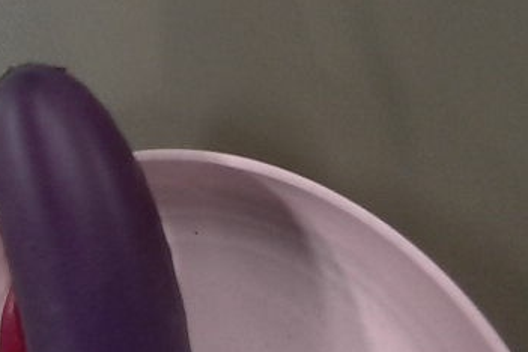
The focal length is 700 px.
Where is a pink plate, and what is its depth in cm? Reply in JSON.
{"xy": [330, 331], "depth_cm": 19.9}
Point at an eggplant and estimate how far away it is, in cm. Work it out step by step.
Location: (78, 223)
Endpoints: (11, 272), (166, 241)
Apparent span = sqrt((166 - 11)**2 + (272 - 241)**2) = 158 px
True span ~ 3.4 cm
Depth = focal length * true span / apparent span = 700 * 3.4 / 158 = 15.1 cm
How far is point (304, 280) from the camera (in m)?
0.202
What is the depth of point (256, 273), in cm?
20.8
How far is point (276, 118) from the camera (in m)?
0.218
